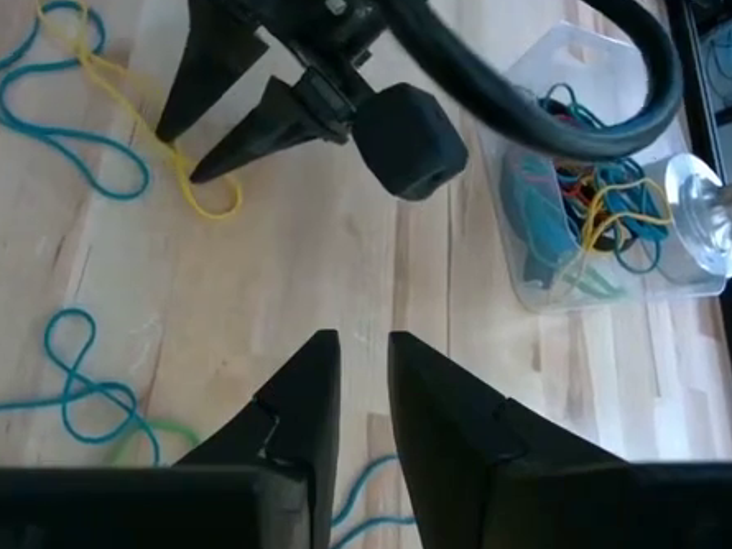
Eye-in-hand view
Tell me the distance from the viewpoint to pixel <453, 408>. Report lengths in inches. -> Close to 3.0 in.
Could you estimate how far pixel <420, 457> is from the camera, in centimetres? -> Pixel <420, 457> sits about 8.7 cm away.
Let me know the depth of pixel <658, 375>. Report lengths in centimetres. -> Approximately 47.0 cm.
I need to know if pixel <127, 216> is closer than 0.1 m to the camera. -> Nope.
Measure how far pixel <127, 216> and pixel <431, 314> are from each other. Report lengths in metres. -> Estimated: 0.190 m.
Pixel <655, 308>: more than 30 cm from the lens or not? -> Yep.
